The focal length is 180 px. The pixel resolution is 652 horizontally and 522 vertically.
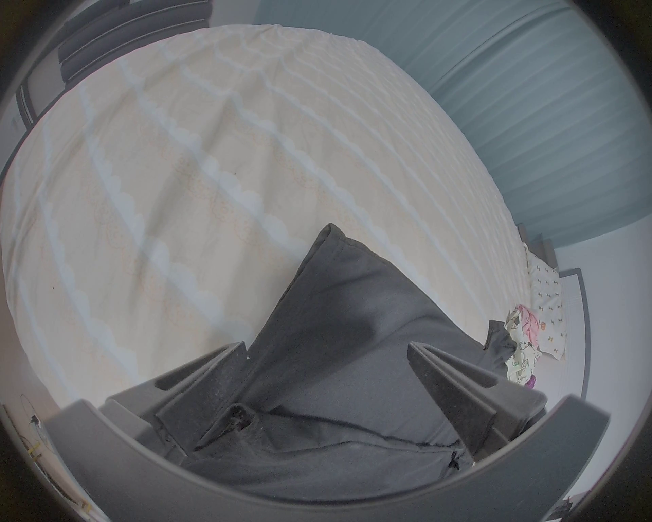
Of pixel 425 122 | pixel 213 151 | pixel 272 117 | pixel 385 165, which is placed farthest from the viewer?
pixel 425 122

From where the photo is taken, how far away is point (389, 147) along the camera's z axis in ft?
0.79

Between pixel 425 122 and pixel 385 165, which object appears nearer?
pixel 385 165

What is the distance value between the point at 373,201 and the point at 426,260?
0.11 meters

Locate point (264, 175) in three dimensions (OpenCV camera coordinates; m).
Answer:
(-0.054, -0.077, 0.143)

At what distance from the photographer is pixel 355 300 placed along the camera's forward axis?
149 millimetres

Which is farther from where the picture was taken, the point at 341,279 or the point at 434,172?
the point at 434,172

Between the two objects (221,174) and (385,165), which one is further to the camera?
(385,165)

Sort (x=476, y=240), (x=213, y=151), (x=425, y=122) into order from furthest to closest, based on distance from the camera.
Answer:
(x=425, y=122)
(x=476, y=240)
(x=213, y=151)

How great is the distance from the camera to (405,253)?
20.0 centimetres

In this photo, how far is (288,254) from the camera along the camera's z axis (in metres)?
0.14

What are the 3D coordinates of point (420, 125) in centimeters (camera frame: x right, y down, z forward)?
(24.3, -34.6, 34.4)

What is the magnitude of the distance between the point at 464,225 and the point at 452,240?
3.45 inches

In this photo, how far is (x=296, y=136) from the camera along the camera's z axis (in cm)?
16.8

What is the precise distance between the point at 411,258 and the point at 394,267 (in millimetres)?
39

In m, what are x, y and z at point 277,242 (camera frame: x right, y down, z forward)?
(-0.038, -0.016, 0.138)

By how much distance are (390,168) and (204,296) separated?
0.27 metres

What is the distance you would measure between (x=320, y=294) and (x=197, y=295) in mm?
92

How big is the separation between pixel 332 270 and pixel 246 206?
88mm

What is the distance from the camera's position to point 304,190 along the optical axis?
0.16 m

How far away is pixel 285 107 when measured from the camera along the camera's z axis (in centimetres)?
17.2

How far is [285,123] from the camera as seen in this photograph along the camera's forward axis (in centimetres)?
16.6

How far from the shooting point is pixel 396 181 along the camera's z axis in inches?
8.86
